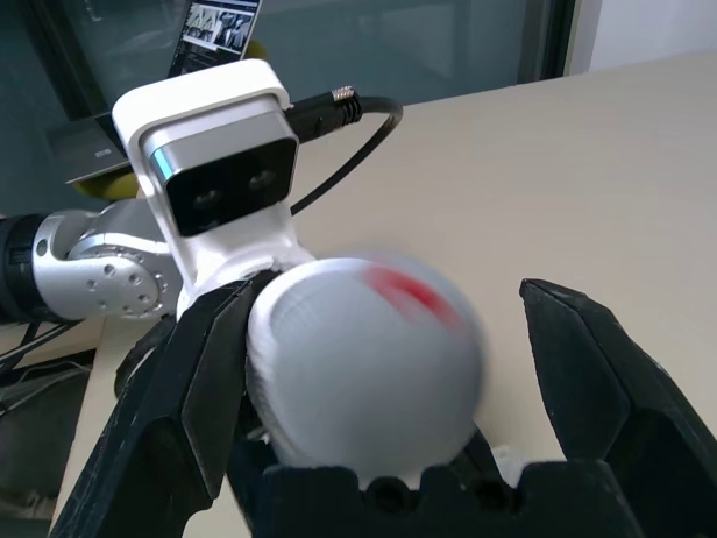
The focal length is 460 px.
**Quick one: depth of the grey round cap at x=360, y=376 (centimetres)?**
~12.2 cm

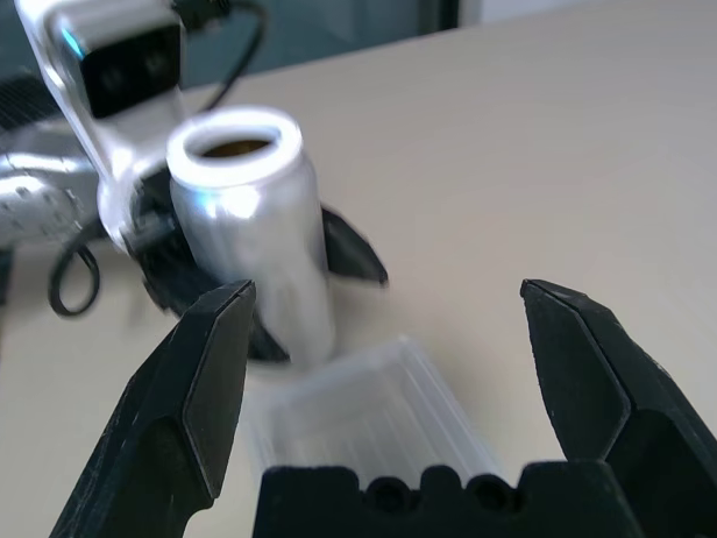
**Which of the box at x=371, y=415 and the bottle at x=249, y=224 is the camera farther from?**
the box

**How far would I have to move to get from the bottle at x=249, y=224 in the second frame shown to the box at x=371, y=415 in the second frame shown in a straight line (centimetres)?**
~15.9 cm

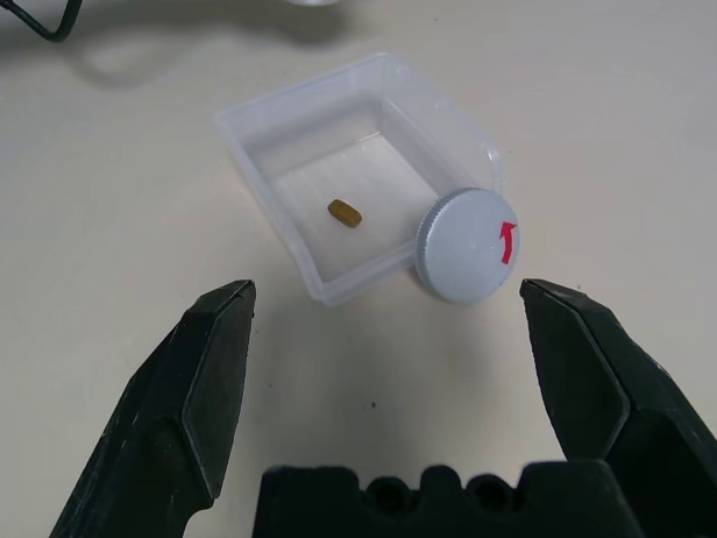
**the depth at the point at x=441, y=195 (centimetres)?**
~25.3 cm

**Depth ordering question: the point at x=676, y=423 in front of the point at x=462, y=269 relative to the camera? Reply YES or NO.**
YES

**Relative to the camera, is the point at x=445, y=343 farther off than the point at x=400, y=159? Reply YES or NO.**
NO

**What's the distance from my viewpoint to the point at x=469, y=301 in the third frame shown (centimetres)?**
~20.2 cm

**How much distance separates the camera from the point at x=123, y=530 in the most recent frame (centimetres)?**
~6.1 cm

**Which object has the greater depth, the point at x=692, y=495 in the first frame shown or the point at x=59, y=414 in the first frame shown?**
the point at x=59, y=414 in the first frame shown

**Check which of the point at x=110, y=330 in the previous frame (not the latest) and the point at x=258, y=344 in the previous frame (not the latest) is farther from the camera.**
the point at x=110, y=330 in the previous frame (not the latest)

